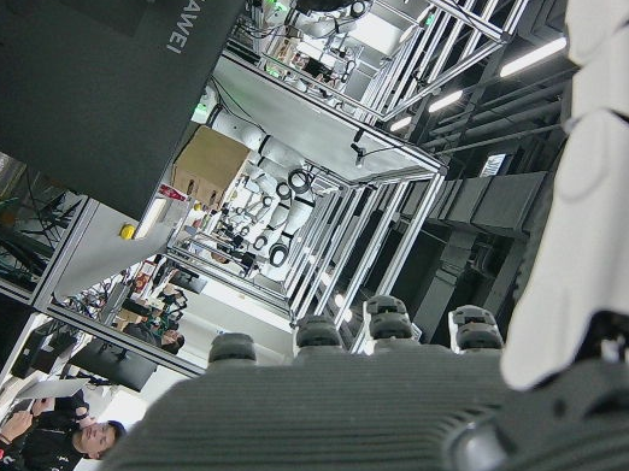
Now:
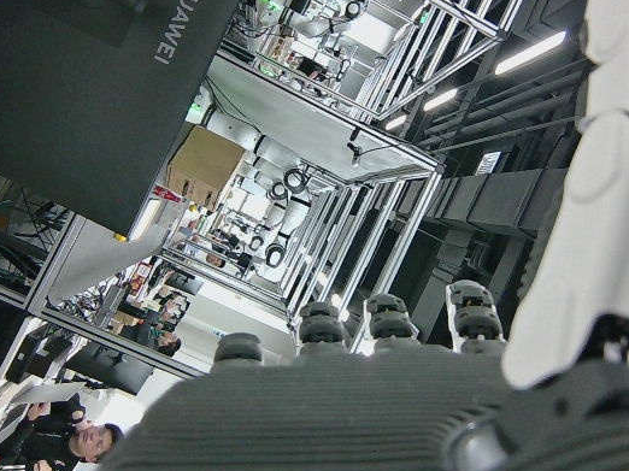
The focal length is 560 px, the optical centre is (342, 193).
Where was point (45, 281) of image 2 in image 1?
[51, 277]
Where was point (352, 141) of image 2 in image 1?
[356, 142]
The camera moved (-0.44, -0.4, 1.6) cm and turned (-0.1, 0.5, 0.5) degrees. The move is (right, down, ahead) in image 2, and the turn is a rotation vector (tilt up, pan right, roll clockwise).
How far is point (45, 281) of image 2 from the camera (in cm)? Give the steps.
Same point in image 1: (51, 277)
Lens distortion: small
Corrected for the turn = (51, 277) rotated by (0.1, -0.5, -0.5) degrees = (46, 279)
Disparity in y = 279 - 281 = -2 px, too small to triangulate
Depth by eye ~ 202.5 cm
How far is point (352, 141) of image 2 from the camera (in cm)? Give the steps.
Same point in image 1: (356, 142)
Lens distortion: small
Corrected for the turn = (356, 142) rotated by (0.1, -0.5, -0.5) degrees = (351, 141)
Disparity in x = 351 - 352 = -1 px, too small to triangulate
Depth by eye ~ 226.6 cm
